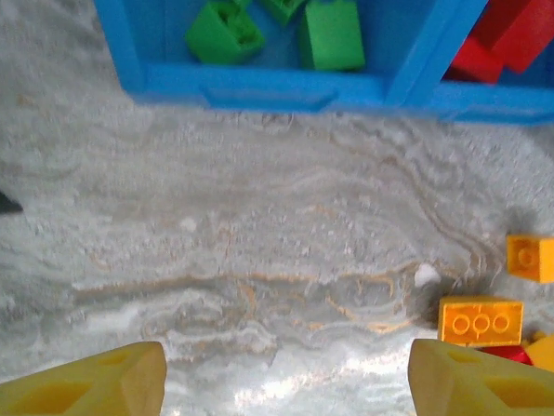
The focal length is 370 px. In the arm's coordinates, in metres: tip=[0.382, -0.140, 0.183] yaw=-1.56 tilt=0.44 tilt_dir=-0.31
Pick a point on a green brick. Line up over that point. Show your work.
Green brick: at (330, 42)
Spot straight below the gripper: (250, 267)
Error right in the image ~ 0.046 m
Error up in the image ~ 0.140 m
Image right, in the arm's axes = (cos(yaw), sin(yaw)) = (cos(-1.56), sin(-1.56)) = (0.011, -1.000)
Image up, in the arm's axes = (-sin(yaw), cos(yaw)) = (1.000, 0.011)
Move = error right * image right + error up * image up = 0.046 * (0.011, -1.000) + 0.140 * (1.000, 0.011) = (0.141, -0.044) m
Goal = tip + move = (0.382, -0.140) + (0.141, -0.044) = (0.523, -0.184) m
Distance to move = sqrt(0.141**2 + (-0.044)**2) = 0.148 m
Lined up before the move (within 0.02 m)? 0.148 >= 0.02, so no
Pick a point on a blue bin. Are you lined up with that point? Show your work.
Blue bin: at (413, 39)
Spot straight below the gripper: (250, 267)
Error right in the image ~ 0.072 m
Error up in the image ~ 0.120 m
Image right, in the arm's axes = (cos(yaw), sin(yaw)) = (cos(-1.56), sin(-1.56)) = (0.011, -1.000)
Image up, in the arm's axes = (-sin(yaw), cos(yaw)) = (1.000, 0.011)
Move = error right * image right + error up * image up = 0.072 * (0.011, -1.000) + 0.120 * (1.000, 0.011) = (0.121, -0.071) m
Goal = tip + move = (0.382, -0.140) + (0.121, -0.071) = (0.503, -0.211) m
Distance to move = sqrt(0.121**2 + (-0.071)**2) = 0.140 m
Lined up (within 0.02 m)? 0.140 >= 0.02, so no
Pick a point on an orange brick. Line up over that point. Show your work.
Orange brick: at (534, 258)
Spot straight below the gripper: (250, 267)
Error right in the image ~ 0.202 m
Error up in the image ~ 0.005 m
Image right, in the arm's axes = (cos(yaw), sin(yaw)) = (cos(-1.56), sin(-1.56)) = (0.011, -1.000)
Image up, in the arm's axes = (-sin(yaw), cos(yaw)) = (1.000, 0.011)
Move = error right * image right + error up * image up = 0.202 * (0.011, -1.000) + 0.005 * (1.000, 0.011) = (0.007, -0.202) m
Goal = tip + move = (0.382, -0.140) + (0.007, -0.202) = (0.389, -0.342) m
Distance to move = sqrt(0.007**2 + (-0.202)**2) = 0.202 m
Lined up before the move (within 0.02 m)? 0.202 >= 0.02, so no
